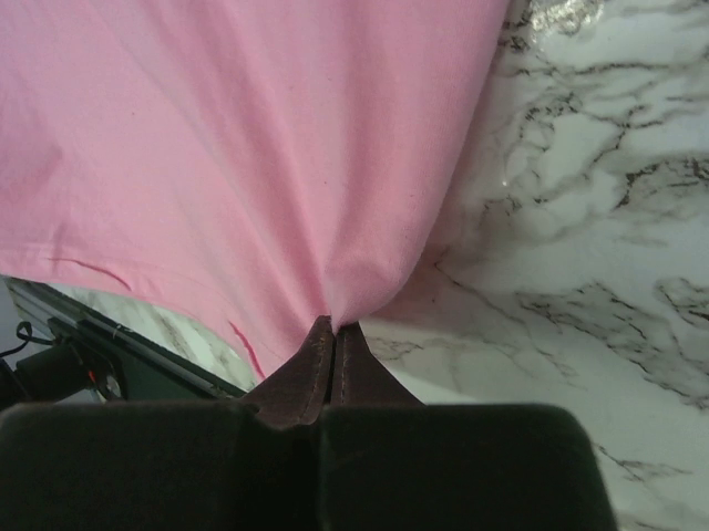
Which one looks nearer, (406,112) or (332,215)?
(406,112)

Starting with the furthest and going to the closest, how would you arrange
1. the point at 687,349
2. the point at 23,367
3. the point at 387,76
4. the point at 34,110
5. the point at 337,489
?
the point at 23,367 > the point at 34,110 > the point at 387,76 > the point at 687,349 > the point at 337,489

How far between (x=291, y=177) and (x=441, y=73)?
0.08m

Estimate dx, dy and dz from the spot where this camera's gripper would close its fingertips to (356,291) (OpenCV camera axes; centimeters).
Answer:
(0.6, -1.1, 1.2)

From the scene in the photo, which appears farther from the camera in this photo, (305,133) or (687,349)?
(305,133)

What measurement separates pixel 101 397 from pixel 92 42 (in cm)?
44.2

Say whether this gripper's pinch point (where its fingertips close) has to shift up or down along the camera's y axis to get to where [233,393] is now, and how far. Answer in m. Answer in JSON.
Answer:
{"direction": "down", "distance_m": 0.072}

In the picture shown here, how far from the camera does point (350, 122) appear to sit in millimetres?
158

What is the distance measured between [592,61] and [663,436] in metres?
0.12

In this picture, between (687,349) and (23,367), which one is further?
(23,367)

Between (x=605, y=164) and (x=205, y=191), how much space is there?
0.19 metres

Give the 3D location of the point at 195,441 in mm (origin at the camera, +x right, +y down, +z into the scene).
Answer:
(-12, 13, 32)

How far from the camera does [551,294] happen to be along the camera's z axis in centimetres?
14.2

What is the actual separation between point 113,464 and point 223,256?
0.711ft

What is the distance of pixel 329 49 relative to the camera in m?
0.15

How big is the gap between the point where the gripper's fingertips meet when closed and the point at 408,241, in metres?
0.04

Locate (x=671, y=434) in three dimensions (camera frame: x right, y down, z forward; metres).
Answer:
(0.098, 0.052, 0.133)

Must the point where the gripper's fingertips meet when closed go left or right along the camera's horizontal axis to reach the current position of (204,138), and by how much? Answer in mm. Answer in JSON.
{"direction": "left", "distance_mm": 69}

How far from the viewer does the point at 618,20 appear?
106 millimetres

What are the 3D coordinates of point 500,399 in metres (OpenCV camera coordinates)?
(0.056, 0.052, 0.170)

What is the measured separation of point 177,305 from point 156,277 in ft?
0.09

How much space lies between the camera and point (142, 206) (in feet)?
0.92

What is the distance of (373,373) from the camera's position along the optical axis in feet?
0.30

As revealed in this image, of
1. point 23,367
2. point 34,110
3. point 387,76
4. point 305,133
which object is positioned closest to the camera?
point 387,76

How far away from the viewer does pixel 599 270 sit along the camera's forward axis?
130 millimetres

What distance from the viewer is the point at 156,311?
0.35 meters

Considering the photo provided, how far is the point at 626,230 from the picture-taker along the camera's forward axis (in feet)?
0.40
